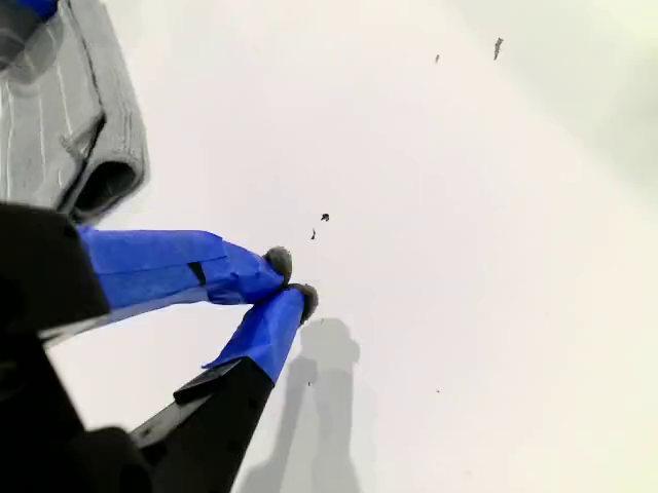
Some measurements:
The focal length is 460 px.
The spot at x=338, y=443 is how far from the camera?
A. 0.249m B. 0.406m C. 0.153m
C. 0.153m
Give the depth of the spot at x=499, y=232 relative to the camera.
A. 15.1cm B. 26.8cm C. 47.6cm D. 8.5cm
A. 15.1cm
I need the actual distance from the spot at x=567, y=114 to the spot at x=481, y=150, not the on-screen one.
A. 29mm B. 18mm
A. 29mm
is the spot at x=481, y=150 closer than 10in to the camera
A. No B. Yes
B. Yes
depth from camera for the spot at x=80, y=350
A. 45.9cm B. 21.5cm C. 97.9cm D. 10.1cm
B. 21.5cm
